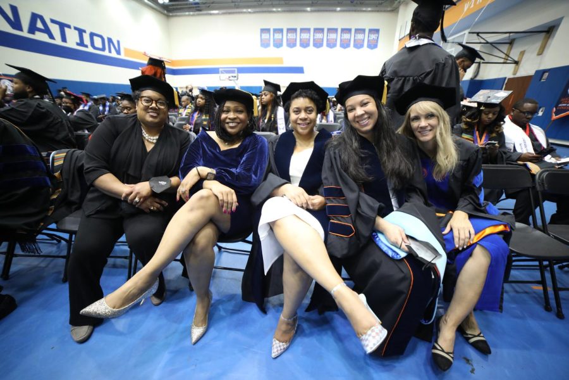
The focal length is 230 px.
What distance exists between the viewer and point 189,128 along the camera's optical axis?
200 inches

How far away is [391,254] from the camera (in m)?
1.33

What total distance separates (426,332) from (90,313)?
204 cm

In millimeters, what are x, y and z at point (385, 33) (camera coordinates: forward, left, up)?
(13508, -5857, 9032)

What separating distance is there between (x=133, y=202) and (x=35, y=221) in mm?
788

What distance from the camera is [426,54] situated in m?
2.00

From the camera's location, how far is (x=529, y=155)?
270 cm

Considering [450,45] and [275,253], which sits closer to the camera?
[275,253]

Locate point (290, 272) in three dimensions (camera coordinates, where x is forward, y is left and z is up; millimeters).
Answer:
(1448, -37, -507)

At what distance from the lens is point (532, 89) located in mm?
6414

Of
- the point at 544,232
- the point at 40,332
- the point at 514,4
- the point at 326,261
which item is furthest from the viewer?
the point at 514,4

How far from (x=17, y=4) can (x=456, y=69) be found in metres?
12.2

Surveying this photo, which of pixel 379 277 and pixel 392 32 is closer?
pixel 379 277

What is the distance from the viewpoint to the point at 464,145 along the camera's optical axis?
5.35 feet

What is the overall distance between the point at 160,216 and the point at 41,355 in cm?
102

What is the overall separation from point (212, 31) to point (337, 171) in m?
17.2

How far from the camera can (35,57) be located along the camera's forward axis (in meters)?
8.10

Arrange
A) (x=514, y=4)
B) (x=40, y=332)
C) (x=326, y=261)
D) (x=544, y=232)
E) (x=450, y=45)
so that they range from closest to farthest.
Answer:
1. (x=326, y=261)
2. (x=40, y=332)
3. (x=544, y=232)
4. (x=514, y=4)
5. (x=450, y=45)

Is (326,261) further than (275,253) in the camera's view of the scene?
No

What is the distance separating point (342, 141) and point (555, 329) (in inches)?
80.6

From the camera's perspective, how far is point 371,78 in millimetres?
1536

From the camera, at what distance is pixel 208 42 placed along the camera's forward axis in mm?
14969

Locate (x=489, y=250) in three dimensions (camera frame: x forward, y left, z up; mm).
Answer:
(1384, -1209, -357)
